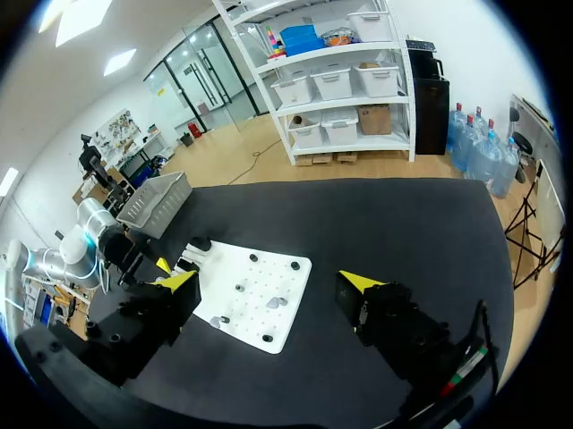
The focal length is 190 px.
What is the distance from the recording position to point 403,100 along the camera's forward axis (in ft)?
3.12

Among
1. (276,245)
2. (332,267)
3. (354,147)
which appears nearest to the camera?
(332,267)

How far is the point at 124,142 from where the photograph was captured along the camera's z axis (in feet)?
10.19

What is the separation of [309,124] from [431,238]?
148.4 centimetres

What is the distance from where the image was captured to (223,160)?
8.482 ft

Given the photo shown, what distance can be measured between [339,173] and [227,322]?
59.19 inches

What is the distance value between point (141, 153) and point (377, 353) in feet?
15.13

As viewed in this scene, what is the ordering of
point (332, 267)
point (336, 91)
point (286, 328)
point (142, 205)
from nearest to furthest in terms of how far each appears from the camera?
1. point (286, 328)
2. point (332, 267)
3. point (142, 205)
4. point (336, 91)

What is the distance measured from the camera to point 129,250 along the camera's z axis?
12.27 inches

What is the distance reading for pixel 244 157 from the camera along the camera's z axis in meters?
2.38

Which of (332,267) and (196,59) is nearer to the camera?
(332,267)

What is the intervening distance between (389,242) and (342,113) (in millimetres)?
1507

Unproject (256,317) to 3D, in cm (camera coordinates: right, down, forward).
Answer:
(-2.8, 16.5, 25.2)

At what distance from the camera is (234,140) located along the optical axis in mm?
2967

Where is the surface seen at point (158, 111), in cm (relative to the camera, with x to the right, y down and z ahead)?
(-311.2, -260.0, 383.6)

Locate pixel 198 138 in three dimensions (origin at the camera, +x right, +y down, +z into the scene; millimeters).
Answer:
(-1828, -1666, 4038)

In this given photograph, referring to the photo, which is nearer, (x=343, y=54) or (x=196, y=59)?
(x=343, y=54)

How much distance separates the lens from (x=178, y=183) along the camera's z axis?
22.05 inches

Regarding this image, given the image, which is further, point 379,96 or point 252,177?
point 252,177

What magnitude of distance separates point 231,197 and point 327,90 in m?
1.19

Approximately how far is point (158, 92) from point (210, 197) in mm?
5062

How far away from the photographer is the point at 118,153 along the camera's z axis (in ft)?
9.84

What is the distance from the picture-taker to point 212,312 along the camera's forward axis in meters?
0.28
